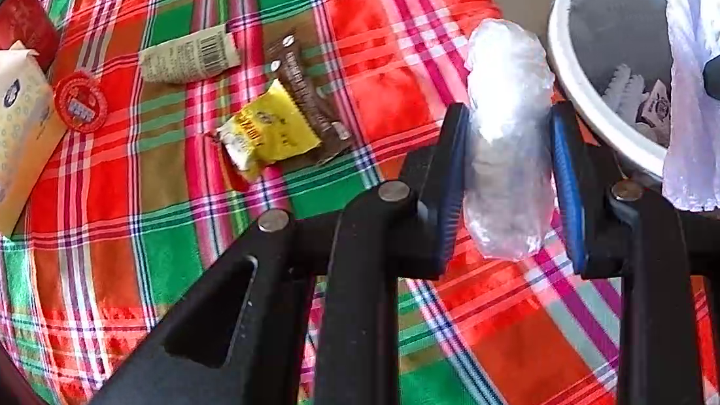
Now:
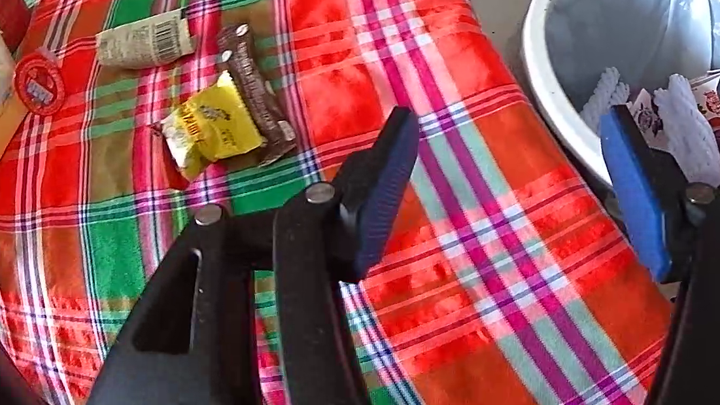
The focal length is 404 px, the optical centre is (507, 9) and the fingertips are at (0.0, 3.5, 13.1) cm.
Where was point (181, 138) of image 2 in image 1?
[241, 143]
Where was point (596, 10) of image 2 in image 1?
[612, 8]
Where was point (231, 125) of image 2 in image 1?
[287, 128]
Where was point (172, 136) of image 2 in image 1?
[231, 142]
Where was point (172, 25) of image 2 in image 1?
[216, 39]
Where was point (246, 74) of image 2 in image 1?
[297, 82]
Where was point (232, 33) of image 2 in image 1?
[279, 43]
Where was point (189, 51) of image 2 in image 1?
[236, 63]
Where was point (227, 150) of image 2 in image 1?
[285, 151]
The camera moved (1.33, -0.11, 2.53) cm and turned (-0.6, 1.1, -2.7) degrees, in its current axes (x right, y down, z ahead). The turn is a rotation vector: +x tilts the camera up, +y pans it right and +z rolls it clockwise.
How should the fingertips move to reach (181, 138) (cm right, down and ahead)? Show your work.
Match in image 1: (241, 143)
Lens distortion: too large to triangulate
Estimated depth ~ 13.8 cm
Right of the camera ~ -15.6 cm
Down from the camera ~ 6.2 cm
From the fingertips = (right, down, depth) - fingertips = (-15.6, 6.2, 13.8) - (0.0, 3.5, 13.1) = (-15.6, 2.7, 0.7) cm
Is that point where the fingertips would close? no
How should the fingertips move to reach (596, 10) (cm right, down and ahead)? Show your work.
Match in image 1: (612, 8)
Lens distortion: small
With the camera's turn undone = (612, 8) rotated by (0.6, -1.1, 2.7) degrees = (604, 9)
Shift in x = 604 - 596 = 8 px, too small to triangulate
Estimated depth ~ 35.1 cm
Right of the camera ~ 7.9 cm
Down from the camera ~ 0.0 cm
From the fingertips = (right, down, depth) - fingertips = (7.9, 0.0, 35.1) - (0.0, 3.5, 13.1) = (7.9, -3.5, 22.0) cm
Is that point where the fingertips would close? no
